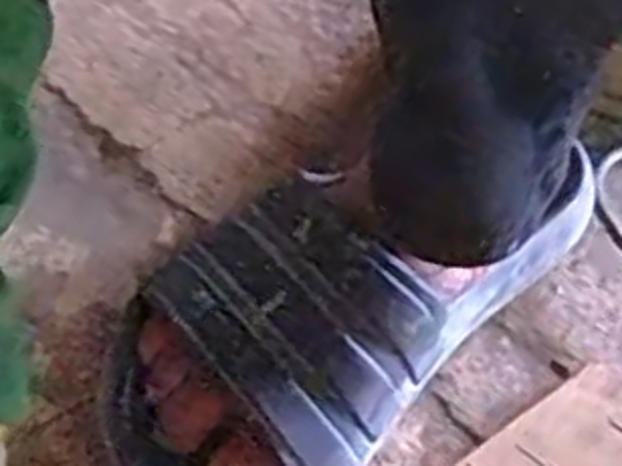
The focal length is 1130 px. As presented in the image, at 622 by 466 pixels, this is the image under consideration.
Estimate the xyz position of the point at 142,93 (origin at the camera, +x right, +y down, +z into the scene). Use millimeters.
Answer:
(-88, -73, 585)

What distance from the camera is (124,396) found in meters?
0.470

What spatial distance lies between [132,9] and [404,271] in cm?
25.9

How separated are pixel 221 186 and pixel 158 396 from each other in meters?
0.130

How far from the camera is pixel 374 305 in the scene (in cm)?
45.3

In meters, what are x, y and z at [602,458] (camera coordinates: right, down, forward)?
(0.119, 0.093, 0.491)

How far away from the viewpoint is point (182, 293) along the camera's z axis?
46.9cm

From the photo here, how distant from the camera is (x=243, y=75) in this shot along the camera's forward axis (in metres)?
0.607

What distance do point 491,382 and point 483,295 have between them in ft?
0.134

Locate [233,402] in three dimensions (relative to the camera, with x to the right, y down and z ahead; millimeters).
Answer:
(-31, 67, 448)

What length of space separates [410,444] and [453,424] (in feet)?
0.076

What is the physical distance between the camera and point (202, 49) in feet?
2.009

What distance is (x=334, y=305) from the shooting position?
45.3 cm

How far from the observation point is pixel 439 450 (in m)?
0.499

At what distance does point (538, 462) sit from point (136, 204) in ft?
0.706

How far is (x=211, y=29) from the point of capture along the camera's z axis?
24.52 inches

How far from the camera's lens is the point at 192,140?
0.574 meters

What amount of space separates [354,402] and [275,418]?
32mm
